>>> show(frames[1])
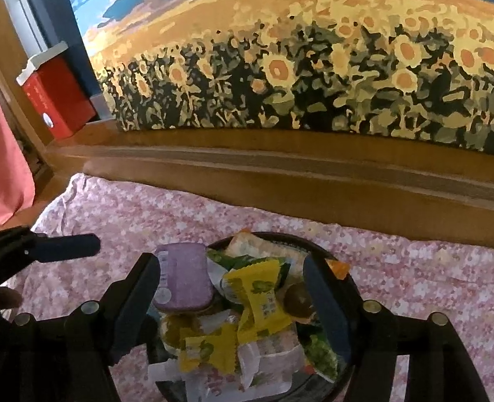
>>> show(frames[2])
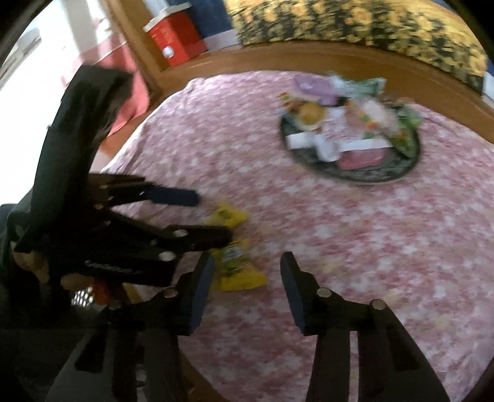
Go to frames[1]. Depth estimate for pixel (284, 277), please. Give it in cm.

Pixel (284, 277) sits 16.0 cm from the camera.

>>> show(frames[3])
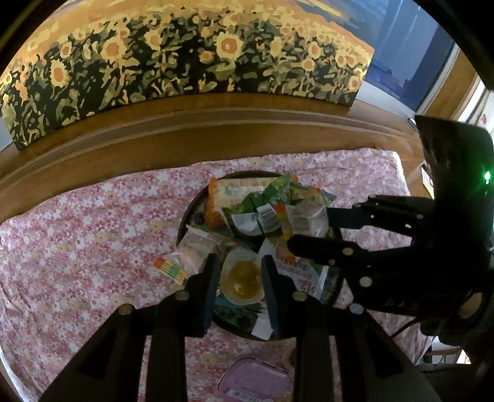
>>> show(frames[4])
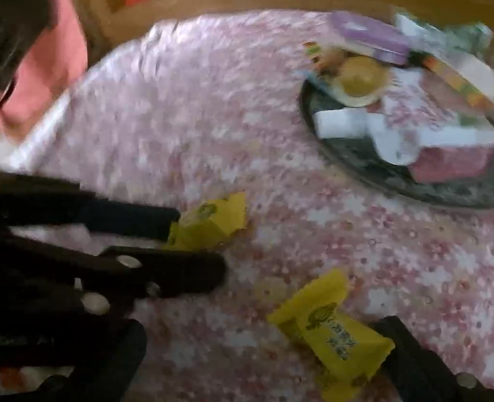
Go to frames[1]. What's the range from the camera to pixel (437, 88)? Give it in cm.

Along the camera's viewing axis, pixel (437, 88) is 13.1 cm out.

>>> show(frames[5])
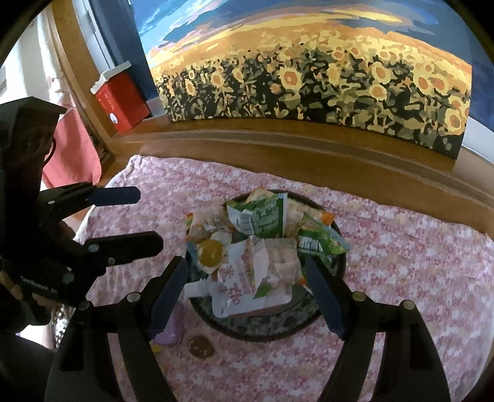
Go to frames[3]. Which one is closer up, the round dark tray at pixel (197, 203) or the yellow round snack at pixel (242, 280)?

Comparing how far the round dark tray at pixel (197, 203) and the yellow round snack at pixel (242, 280) are from the camera, the nearer is the yellow round snack.

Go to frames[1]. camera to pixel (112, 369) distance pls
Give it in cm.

The range from the camera to pixel (112, 369) is 17.5 cm.

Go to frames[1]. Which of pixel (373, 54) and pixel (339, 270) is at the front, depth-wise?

Checking pixel (373, 54) against pixel (339, 270), the one with less depth is pixel (373, 54).

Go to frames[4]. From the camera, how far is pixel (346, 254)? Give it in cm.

Judging by eye, pixel (346, 254) is 12.3 cm from the camera.

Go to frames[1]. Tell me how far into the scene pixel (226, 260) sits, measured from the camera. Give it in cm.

The camera is separated from pixel (226, 260) by 17.4 cm.

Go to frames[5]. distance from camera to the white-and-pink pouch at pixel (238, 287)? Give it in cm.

Measured from the camera, the white-and-pink pouch at pixel (238, 287) is 16.0 cm away.

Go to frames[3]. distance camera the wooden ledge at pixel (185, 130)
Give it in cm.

The wooden ledge at pixel (185, 130) is at a depth of 16.0 cm.

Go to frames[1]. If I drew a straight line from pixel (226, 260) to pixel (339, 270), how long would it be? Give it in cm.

A straight line from pixel (226, 260) to pixel (339, 270) would be 8.5 cm long.

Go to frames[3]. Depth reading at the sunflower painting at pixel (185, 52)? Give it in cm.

From where the picture was taken, the sunflower painting at pixel (185, 52) is about 12.6 cm away.

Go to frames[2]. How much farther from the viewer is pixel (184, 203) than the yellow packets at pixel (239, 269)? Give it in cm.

Depth-wise, pixel (184, 203) exceeds the yellow packets at pixel (239, 269) by 5.3 cm.

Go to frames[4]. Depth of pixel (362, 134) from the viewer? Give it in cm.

Pixel (362, 134) is at a depth of 14.3 cm.

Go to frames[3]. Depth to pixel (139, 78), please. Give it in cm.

The scene depth at pixel (139, 78) is 13.1 cm.

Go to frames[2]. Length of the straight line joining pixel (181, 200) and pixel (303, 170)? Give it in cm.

The real-world distance between pixel (181, 200) and pixel (303, 170) is approximately 13.0 cm.

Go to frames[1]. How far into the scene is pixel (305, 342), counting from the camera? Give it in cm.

From the lens, pixel (305, 342) is about 14.3 cm away.

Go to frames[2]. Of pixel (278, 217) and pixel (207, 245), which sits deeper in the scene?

Of pixel (278, 217) and pixel (207, 245), the one sitting further away is pixel (278, 217).

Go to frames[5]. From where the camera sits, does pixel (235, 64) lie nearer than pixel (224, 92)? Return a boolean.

True

